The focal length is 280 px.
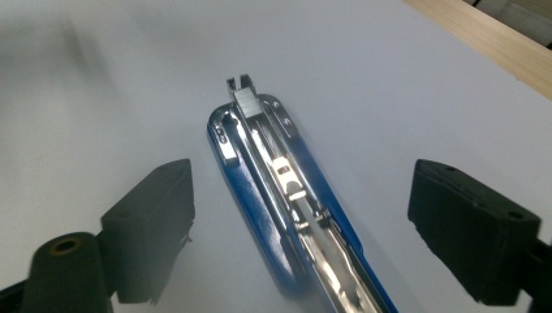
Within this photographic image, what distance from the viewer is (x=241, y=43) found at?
270 millimetres

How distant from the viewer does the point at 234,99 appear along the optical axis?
7.15 inches

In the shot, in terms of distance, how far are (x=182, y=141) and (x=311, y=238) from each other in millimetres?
121

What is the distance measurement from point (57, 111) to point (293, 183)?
204mm

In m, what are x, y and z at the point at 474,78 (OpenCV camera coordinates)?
(0.167, -0.065, 0.236)

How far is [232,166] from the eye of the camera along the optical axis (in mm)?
177

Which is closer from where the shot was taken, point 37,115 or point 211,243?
point 211,243

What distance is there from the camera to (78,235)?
64mm

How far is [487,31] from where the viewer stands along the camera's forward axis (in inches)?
12.21

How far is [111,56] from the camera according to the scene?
26.2 centimetres

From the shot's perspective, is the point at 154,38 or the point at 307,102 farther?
the point at 154,38

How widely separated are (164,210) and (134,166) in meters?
0.138

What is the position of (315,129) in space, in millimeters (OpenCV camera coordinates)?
(30, -19, 209)

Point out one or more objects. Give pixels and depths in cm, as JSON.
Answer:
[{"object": "stapler", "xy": [274, 176], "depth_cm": 15.3}]

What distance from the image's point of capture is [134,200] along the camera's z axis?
0.072m

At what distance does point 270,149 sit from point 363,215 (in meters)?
0.069

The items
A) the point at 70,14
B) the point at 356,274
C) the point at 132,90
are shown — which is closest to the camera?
the point at 356,274

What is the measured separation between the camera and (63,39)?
0.279 metres
